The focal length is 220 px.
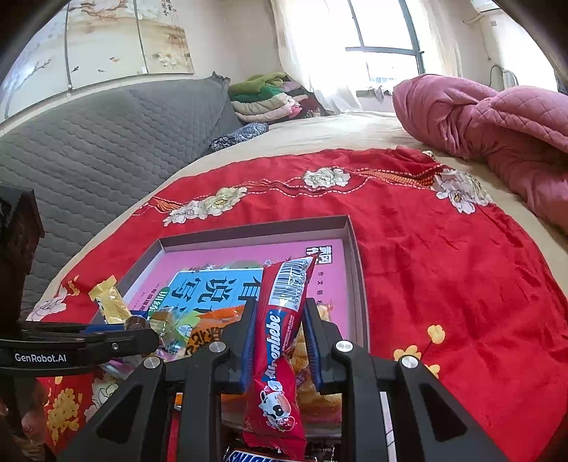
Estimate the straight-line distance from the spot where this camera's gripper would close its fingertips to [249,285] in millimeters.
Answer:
110

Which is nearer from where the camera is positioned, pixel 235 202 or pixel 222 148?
pixel 235 202

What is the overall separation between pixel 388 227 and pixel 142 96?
1.19 meters

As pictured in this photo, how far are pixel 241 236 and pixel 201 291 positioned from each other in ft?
0.31

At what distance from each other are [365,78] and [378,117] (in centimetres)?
208.8

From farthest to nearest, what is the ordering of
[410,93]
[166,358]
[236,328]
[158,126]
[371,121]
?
[371,121], [158,126], [410,93], [166,358], [236,328]

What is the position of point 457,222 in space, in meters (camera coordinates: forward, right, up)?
(0.229, 0.244, 0.037)

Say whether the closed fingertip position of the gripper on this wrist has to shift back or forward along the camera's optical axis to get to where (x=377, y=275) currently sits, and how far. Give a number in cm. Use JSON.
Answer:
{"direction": "forward", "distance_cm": 7.1}

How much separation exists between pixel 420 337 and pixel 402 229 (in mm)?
137

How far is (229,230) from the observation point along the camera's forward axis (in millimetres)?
291

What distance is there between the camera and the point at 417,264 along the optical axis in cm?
18.5

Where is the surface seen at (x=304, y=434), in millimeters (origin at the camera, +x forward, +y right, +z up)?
(71, 10, -83)

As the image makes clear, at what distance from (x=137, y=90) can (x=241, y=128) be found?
73.1 cm

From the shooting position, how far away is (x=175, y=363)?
0.07 metres

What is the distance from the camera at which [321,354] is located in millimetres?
76

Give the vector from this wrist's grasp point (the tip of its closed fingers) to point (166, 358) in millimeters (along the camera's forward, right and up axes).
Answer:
(26, -102, -59)

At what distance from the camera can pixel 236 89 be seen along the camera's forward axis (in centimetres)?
145.0

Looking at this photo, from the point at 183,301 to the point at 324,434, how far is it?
0.675ft

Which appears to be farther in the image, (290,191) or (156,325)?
(290,191)

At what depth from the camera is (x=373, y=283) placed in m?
0.19

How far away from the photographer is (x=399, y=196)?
0.966 ft

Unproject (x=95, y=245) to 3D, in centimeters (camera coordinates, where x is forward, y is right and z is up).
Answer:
(46.5, -54.4, 1.2)

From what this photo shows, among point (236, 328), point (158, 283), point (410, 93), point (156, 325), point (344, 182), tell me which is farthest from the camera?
point (410, 93)

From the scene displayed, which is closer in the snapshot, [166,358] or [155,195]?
[166,358]

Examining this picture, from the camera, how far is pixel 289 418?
0.07m

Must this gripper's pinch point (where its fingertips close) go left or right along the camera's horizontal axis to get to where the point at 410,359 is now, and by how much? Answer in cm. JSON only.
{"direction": "right", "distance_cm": 4.7}

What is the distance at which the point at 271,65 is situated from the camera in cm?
188.1
